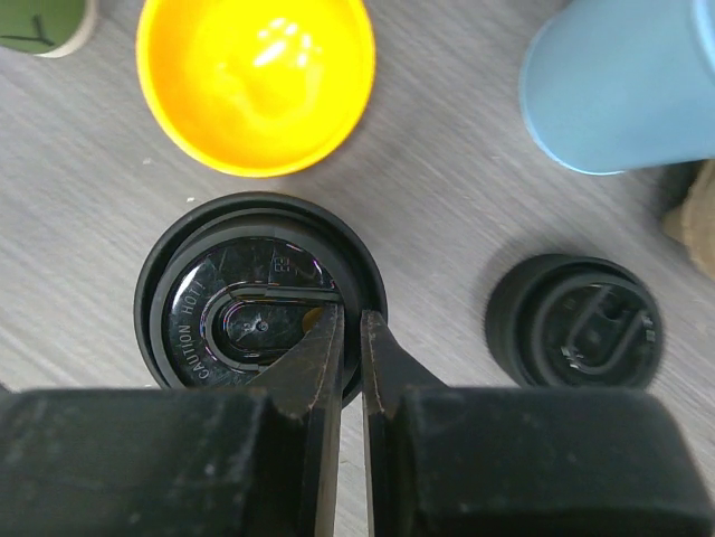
- farther target (point (340, 518), point (554, 83)): Point (340, 518).
- point (440, 222) vs point (273, 243) farther: Point (440, 222).
- point (554, 83)–point (522, 498) distance: 10 inches.
- closer to camera (point (444, 217) vs point (522, 498)): Point (522, 498).
- estimated depth of point (8, 129): 10 inches.
- Euclidean point (444, 217)–point (340, 518): 9 inches.
